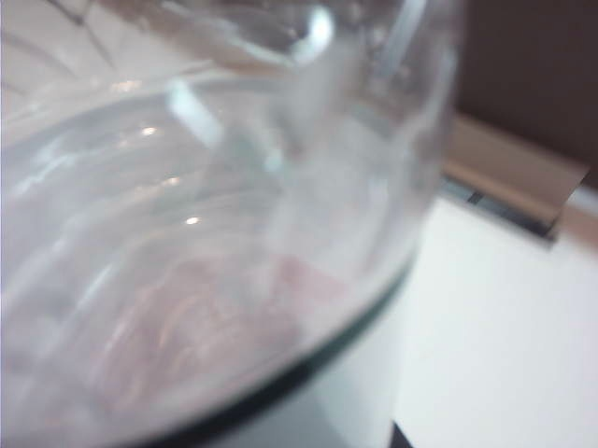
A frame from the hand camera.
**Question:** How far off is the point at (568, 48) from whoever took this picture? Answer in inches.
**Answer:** 17.5 in.

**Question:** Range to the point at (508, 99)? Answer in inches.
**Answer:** 19.7 in.

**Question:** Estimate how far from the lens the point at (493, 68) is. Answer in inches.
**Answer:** 19.4 in.

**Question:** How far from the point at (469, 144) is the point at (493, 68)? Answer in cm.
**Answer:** 8.8 cm.

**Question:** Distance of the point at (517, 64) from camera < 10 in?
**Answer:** Nope.

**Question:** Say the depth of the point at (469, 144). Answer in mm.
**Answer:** 515 mm.

